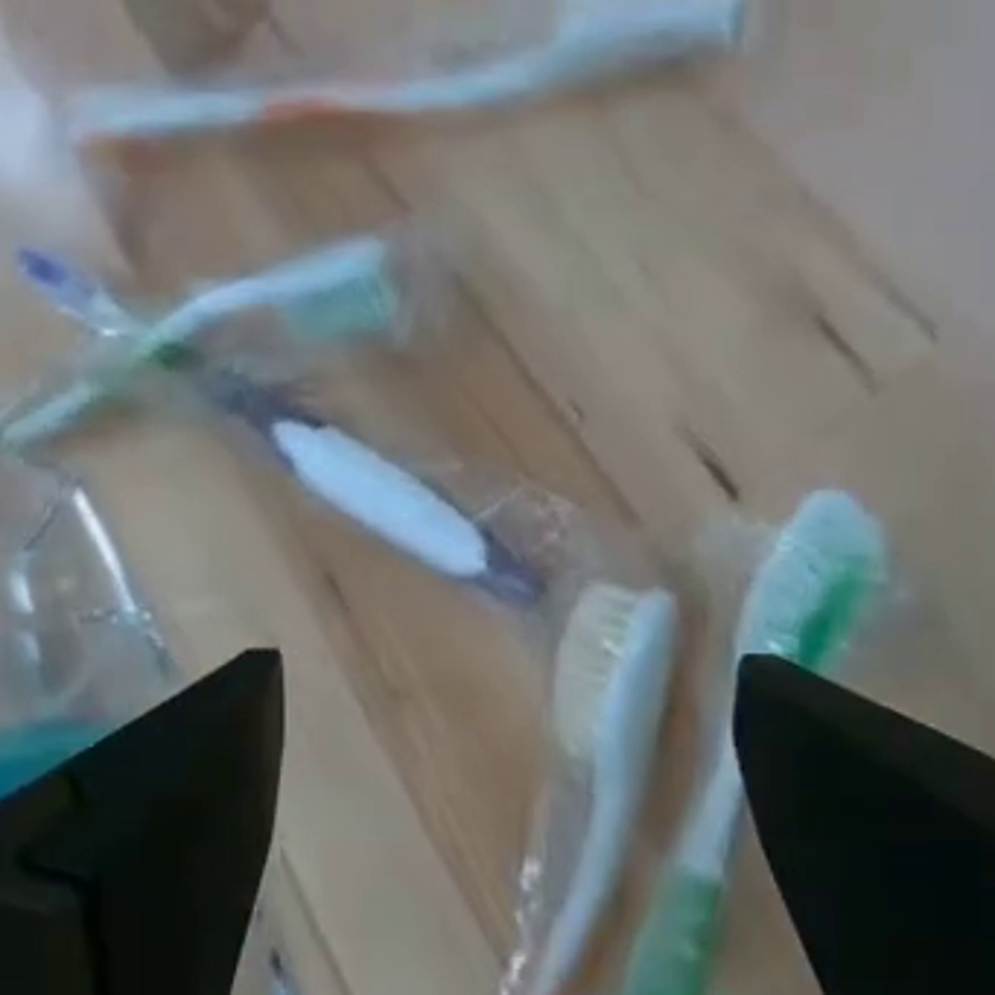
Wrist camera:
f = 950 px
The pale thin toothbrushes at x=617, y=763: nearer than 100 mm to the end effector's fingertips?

Yes

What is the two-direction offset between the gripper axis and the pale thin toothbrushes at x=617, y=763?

Right by 23 mm, down by 37 mm

